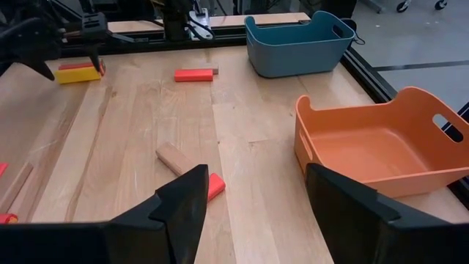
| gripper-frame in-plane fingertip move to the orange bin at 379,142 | right by 21.2 cm and down by 8.6 cm |
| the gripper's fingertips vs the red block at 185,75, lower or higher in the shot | lower |
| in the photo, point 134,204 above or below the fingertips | below |
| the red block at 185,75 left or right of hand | left |
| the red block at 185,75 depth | 46.4 cm |
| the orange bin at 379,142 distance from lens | 36.4 cm |
